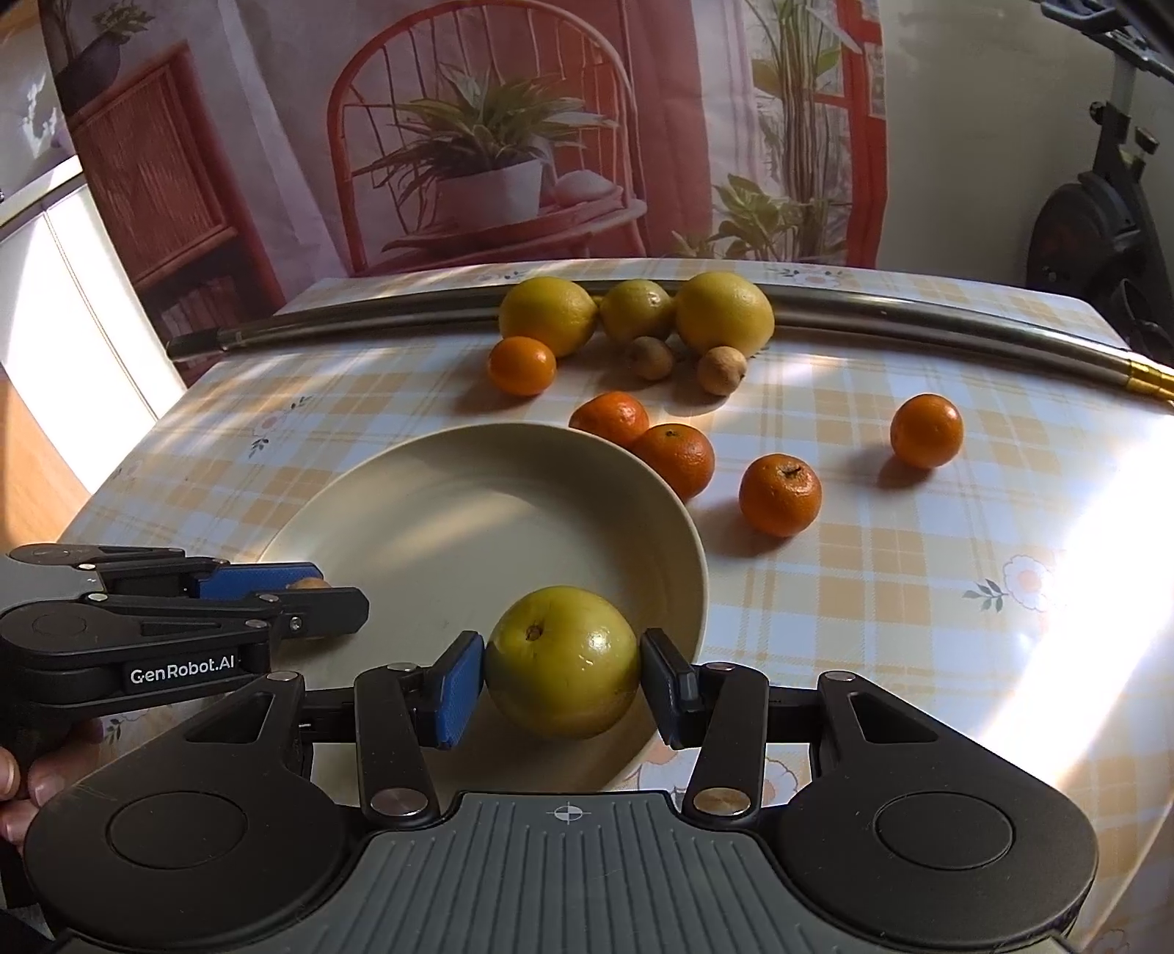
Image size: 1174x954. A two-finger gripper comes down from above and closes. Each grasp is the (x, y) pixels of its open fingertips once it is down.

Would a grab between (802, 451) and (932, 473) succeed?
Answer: No

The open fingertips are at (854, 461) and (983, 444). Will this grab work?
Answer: Yes

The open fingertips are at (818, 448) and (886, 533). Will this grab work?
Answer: No

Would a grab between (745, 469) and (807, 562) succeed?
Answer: Yes

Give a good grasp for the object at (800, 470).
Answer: [[715, 501], [841, 523]]

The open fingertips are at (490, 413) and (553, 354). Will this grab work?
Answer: No

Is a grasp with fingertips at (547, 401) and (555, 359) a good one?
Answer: No

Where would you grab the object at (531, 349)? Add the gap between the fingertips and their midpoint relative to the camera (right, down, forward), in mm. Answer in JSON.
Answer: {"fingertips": [[459, 388], [594, 376]], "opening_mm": 85, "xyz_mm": [-22, -78, 323]}

